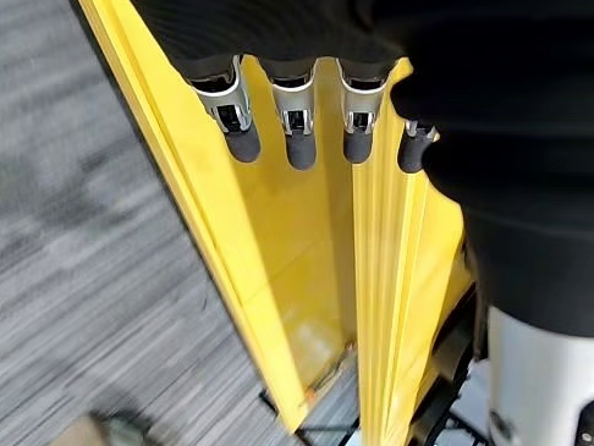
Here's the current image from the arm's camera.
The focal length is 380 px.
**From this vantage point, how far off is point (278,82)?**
141 mm or so.

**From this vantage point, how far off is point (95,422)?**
799 mm or so.

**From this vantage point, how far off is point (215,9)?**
75 mm or so.

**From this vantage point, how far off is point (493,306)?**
76 mm or so.

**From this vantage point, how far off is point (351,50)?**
85 mm or so.

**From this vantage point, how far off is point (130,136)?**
693 mm or so.

